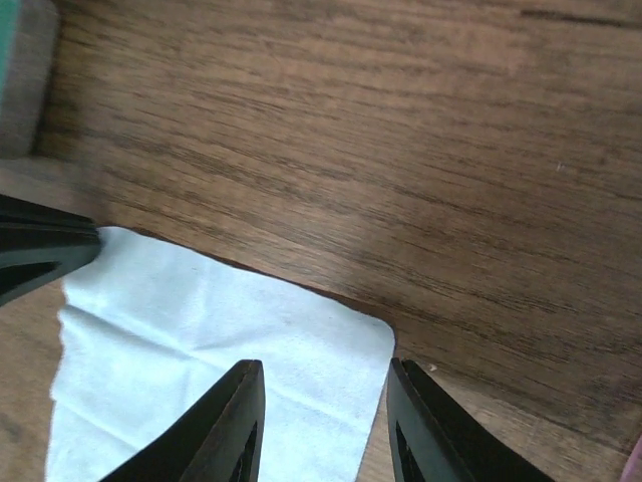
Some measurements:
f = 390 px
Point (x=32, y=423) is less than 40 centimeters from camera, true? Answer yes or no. Yes.
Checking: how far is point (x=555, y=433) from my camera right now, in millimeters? 109
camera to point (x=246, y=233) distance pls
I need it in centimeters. 13.5
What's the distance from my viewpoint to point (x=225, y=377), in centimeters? 8.2
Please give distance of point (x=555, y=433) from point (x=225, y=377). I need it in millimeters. 94
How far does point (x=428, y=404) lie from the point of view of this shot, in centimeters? 7.0
